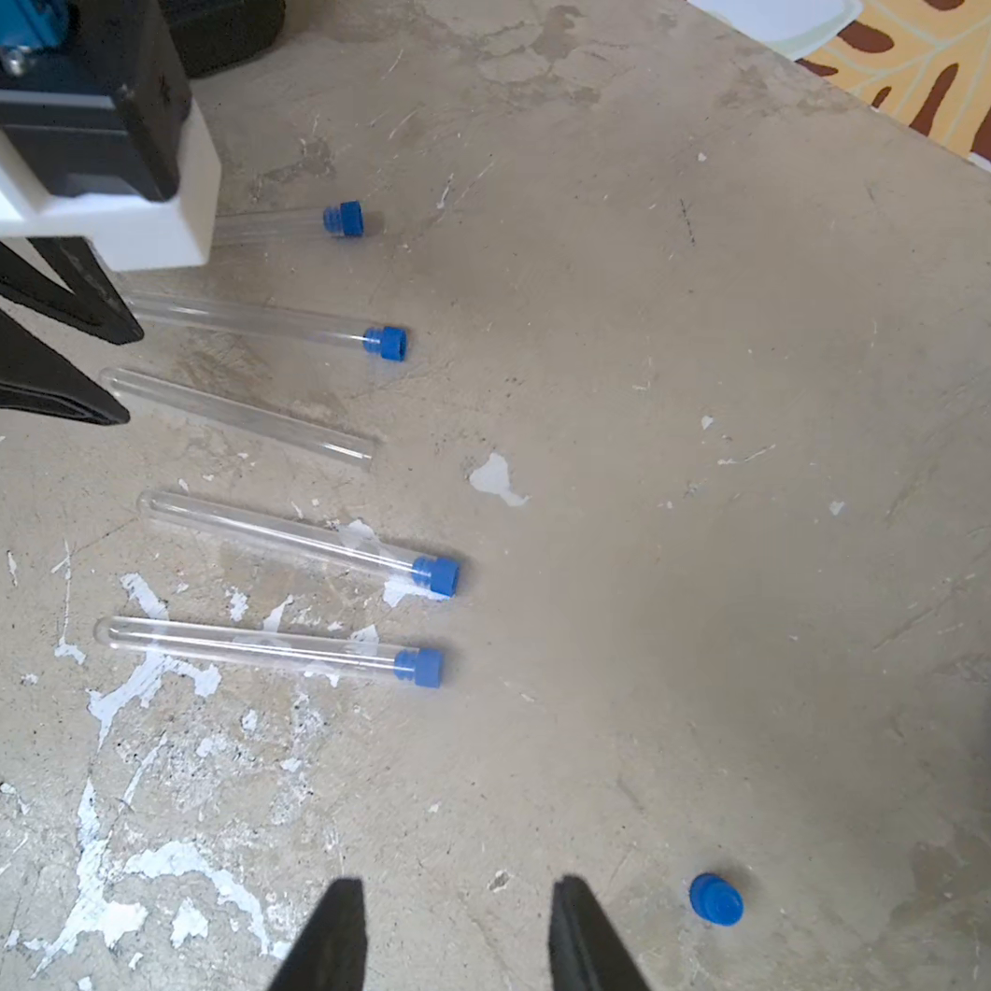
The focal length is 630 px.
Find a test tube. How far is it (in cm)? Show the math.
Pixel: (186, 640)
Edge pixels: (95, 630), (441, 668)
Span in pixels = √((441 − 95)² + (668 − 630)²) = 348 px
True span ≈ 16.6 cm
Distance = focal length × true span ÷ span in pixels = 630 × 16.6 ÷ 348 = 30.1 cm
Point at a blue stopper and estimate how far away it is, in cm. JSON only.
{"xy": [714, 900], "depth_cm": 24.1}
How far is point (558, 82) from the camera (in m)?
0.390
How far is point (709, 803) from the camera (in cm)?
26.5
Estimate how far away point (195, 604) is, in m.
0.299
